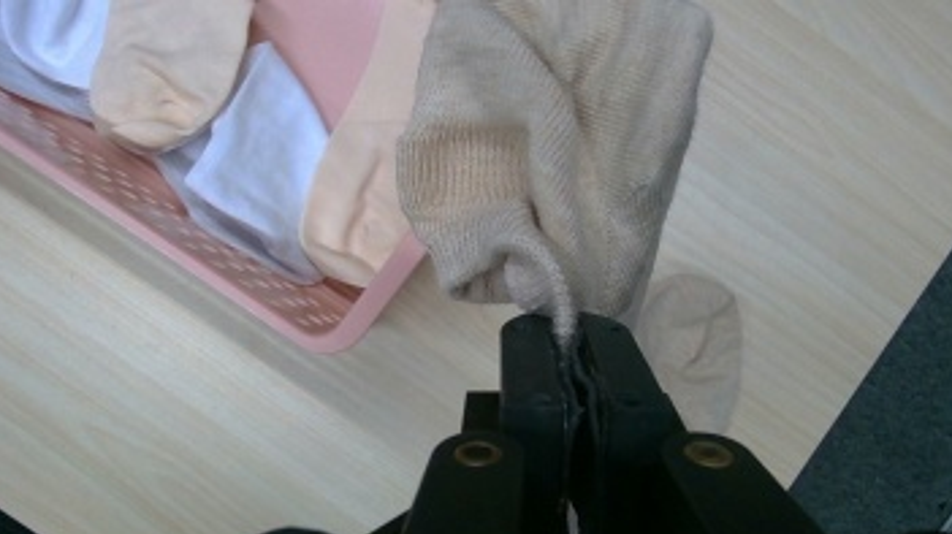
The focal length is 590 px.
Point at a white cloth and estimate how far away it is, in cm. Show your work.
Pixel: (52, 28)
Edge pixels: (9, 44), (101, 44)
Size in the image = 101 - 9 = 92 px
Physical size ≈ 4.6 cm
Depth = focal length * physical size / size in the image = 590 * 4.6 / 92 = 29.5 cm
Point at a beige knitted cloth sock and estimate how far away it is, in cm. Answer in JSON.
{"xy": [543, 142], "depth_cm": 11.1}
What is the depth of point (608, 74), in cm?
11.2
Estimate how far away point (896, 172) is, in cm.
32.9
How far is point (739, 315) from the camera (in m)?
0.328
